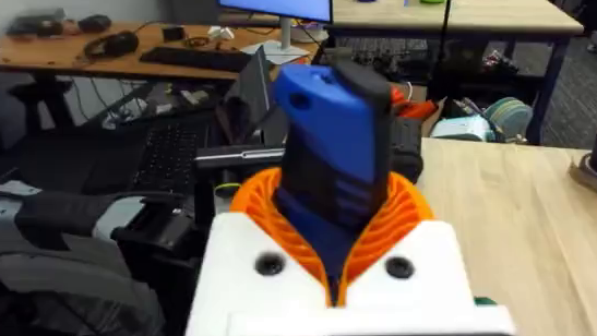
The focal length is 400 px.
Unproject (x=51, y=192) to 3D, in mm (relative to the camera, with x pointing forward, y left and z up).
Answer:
(428, 254, -25)

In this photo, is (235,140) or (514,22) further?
(514,22)

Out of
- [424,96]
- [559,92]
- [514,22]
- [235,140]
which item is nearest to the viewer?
[235,140]

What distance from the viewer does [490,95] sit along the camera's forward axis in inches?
84.72

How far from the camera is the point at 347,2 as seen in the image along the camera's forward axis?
2412 mm

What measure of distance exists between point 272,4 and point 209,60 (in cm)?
33.2

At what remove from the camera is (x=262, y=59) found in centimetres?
86.5

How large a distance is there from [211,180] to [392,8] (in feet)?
7.541

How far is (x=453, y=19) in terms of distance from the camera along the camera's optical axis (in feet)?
6.605

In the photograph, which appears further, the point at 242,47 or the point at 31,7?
the point at 31,7

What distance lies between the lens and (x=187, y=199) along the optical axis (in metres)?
0.421

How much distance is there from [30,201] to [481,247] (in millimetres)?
585

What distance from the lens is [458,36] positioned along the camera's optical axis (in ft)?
6.490

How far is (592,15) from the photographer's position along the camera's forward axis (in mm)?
3854

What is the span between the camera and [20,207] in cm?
41.2

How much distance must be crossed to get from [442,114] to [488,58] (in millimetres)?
1592

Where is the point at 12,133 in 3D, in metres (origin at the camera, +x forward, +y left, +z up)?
(2.007, 1.379, 0.168)

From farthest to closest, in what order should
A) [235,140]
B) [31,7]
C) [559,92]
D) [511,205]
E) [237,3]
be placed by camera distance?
[559,92] → [31,7] → [237,3] → [235,140] → [511,205]

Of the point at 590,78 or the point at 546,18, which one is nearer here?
the point at 546,18

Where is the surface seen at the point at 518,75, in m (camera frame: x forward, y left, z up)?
(2.068, -1.184, 0.496)

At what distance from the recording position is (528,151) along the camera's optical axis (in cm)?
80.9

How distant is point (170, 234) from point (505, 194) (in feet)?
1.938

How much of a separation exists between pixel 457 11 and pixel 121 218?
7.281 feet
